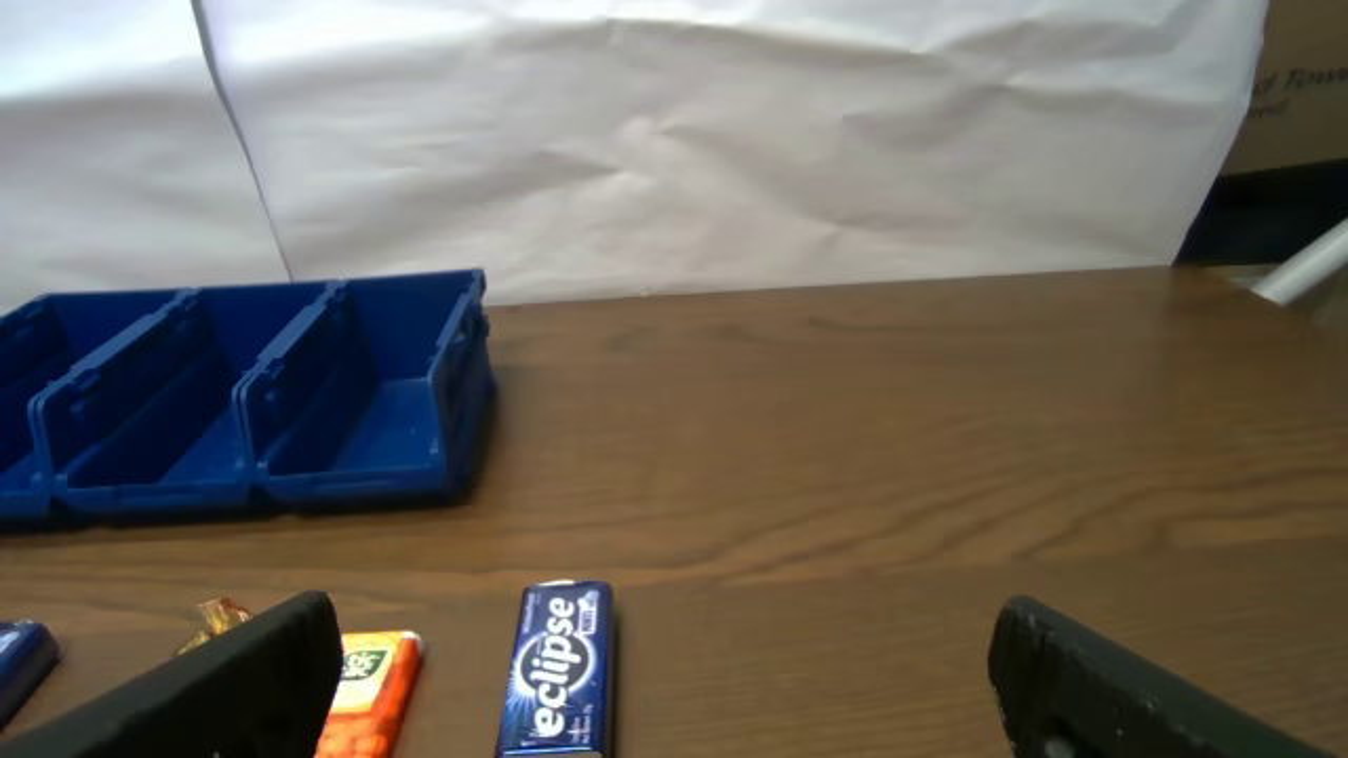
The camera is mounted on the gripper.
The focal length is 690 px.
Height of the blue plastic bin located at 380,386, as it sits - 8 centimeters
